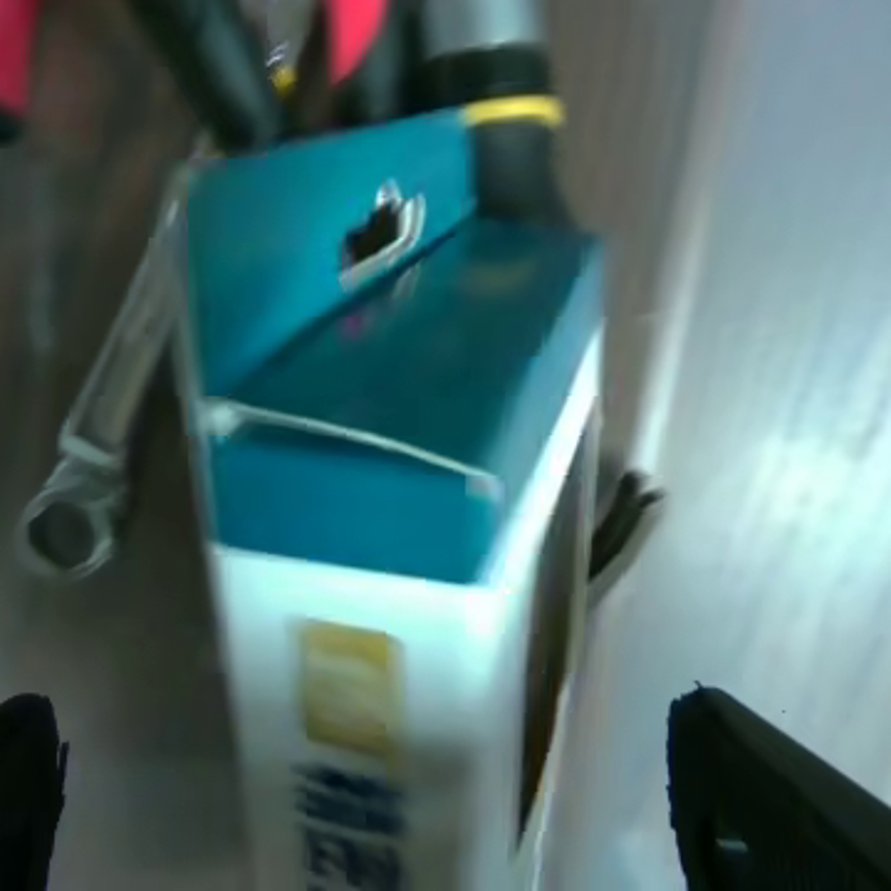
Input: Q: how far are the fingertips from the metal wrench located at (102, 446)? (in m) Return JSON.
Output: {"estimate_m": 0.097}
